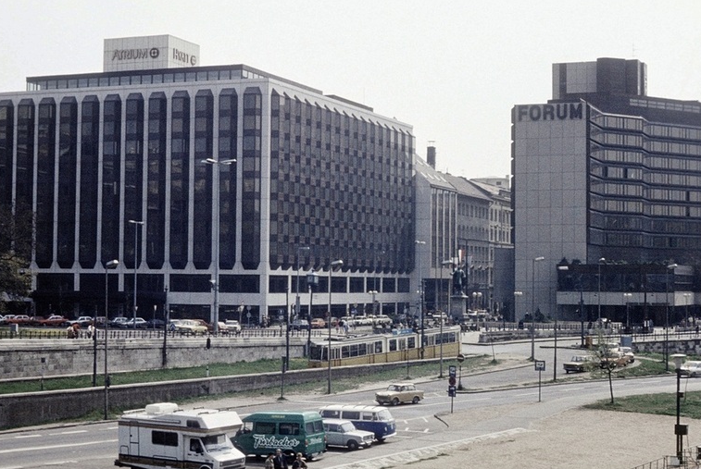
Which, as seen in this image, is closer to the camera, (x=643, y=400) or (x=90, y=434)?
(x=90, y=434)

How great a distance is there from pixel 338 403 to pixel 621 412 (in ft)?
59.2

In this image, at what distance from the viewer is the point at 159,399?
2831 inches

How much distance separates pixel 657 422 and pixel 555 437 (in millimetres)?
10325

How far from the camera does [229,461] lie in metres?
43.3

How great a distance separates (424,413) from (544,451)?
17.5 m

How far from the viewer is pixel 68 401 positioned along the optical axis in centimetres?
6484

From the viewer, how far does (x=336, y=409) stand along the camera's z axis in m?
55.9

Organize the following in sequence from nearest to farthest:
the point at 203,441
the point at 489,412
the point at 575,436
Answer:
the point at 203,441
the point at 575,436
the point at 489,412

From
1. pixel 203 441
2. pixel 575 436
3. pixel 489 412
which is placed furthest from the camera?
pixel 489 412

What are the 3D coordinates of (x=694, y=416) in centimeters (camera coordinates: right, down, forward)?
(2137, 1134, 6741)

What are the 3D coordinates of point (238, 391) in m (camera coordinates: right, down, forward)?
(-8.27, 11.60, 79.03)

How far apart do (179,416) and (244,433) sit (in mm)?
6667

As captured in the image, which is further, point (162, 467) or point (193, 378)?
point (193, 378)

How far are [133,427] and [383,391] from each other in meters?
32.0

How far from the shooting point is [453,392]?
66.5 metres

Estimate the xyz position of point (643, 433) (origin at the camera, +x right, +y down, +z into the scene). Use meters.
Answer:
(16.07, 10.93, 59.49)

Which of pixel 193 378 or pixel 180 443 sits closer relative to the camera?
pixel 180 443

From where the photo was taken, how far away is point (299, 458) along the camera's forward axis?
39.3 m

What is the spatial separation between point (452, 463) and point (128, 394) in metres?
28.6

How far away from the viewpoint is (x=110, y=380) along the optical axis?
7723 centimetres

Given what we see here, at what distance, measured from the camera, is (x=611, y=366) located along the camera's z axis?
78.6m

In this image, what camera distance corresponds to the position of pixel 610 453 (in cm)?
5236
